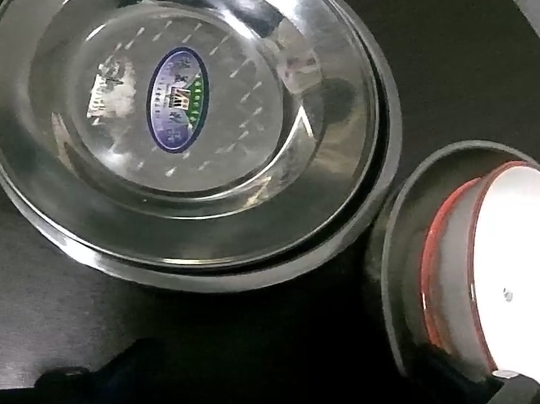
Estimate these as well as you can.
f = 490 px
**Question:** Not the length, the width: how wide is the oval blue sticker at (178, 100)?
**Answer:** 25 mm.

